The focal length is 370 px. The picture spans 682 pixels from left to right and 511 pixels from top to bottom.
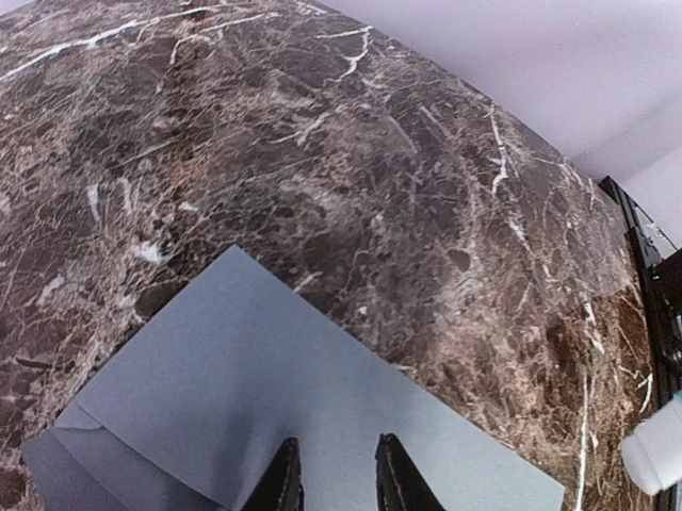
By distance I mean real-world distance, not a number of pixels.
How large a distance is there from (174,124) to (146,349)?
132mm

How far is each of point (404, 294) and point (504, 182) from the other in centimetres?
17.1

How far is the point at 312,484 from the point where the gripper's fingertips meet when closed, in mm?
39

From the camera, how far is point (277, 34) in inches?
11.48

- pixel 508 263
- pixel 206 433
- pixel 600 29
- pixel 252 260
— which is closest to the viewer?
pixel 206 433

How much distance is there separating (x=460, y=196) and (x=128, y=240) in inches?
8.26

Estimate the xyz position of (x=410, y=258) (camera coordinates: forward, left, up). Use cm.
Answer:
(19.6, -4.3, -0.1)

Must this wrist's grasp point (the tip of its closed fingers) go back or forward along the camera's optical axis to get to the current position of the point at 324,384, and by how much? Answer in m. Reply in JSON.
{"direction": "forward", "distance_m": 0.047}

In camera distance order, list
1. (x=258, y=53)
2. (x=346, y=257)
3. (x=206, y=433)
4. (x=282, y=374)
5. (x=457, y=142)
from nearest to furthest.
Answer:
1. (x=206, y=433)
2. (x=282, y=374)
3. (x=346, y=257)
4. (x=258, y=53)
5. (x=457, y=142)

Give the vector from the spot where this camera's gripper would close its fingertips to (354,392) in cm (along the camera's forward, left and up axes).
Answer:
(4.9, -0.7, -0.1)

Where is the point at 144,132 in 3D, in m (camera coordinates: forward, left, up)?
(0.178, 0.105, 0.070)

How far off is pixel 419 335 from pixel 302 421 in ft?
0.236

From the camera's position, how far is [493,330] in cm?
19.0

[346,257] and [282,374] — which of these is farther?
[346,257]

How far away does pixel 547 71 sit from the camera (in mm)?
388

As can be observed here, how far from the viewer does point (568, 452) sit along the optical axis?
6.37 inches

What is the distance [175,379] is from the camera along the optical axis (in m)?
0.120

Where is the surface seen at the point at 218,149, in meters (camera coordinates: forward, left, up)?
(0.190, 0.063, 0.059)

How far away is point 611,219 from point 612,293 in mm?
143

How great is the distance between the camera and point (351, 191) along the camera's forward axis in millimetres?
208

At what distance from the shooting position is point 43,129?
0.507ft

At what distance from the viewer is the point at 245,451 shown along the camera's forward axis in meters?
0.116

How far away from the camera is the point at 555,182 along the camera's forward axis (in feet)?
1.092

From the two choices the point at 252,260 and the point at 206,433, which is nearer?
the point at 206,433

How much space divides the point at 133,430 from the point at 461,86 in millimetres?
432

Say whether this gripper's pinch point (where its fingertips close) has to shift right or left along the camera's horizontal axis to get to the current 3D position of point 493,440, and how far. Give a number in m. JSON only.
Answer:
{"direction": "right", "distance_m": 0.076}
